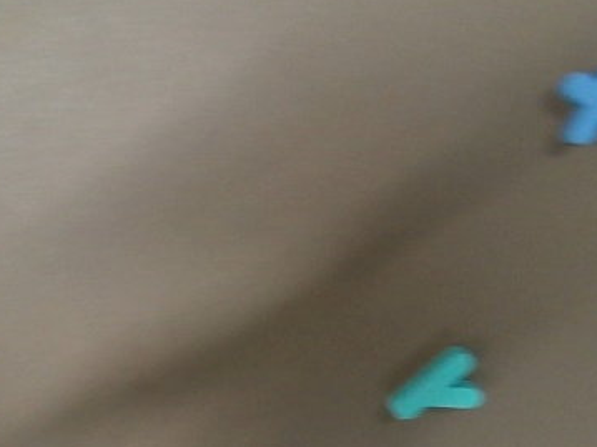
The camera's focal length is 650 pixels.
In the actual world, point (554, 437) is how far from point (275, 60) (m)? 0.184 m
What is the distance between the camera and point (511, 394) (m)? 0.258 m
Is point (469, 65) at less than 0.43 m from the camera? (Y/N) Y
